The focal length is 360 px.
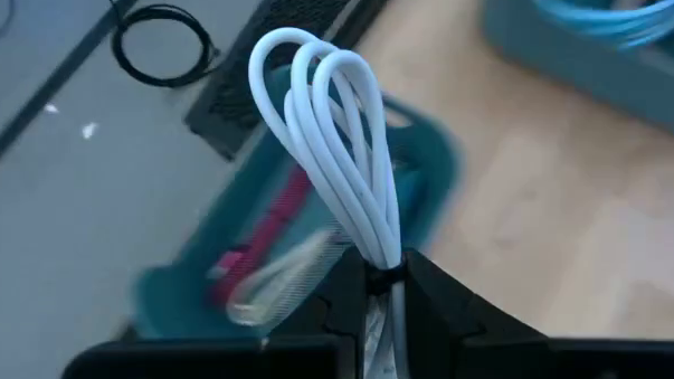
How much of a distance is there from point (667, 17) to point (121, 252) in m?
1.32

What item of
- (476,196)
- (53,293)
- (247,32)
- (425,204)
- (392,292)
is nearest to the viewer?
(392,292)

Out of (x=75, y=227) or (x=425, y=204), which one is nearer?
(x=425, y=204)

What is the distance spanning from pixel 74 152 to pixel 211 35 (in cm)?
62.2

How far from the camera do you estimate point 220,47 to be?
129.8cm

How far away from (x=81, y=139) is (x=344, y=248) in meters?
1.35

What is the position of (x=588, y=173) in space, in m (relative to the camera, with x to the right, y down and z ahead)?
(0.214, -0.013, 0.301)

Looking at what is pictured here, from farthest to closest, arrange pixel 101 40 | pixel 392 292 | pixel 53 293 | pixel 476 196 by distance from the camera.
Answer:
pixel 101 40 → pixel 53 293 → pixel 476 196 → pixel 392 292

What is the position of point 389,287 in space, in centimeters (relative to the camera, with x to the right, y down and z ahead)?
(1.4, 2.6, 9.3)

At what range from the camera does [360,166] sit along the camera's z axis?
9.1 cm

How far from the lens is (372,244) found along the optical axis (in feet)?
0.29

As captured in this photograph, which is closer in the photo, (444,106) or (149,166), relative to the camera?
(444,106)

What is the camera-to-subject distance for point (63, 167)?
48.59 inches

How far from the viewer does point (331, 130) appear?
0.277ft

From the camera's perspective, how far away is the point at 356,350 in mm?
54

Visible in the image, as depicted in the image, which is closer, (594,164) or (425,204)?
(425,204)

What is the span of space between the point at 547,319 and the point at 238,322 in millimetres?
237

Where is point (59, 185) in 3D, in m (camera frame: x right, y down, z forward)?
(-0.926, -0.015, 1.218)

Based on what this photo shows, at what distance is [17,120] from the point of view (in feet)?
4.23

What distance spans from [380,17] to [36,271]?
4.426 feet

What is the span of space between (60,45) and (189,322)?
1.58 m

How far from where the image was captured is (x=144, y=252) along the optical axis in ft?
3.74

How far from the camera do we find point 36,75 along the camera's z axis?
4.362 ft
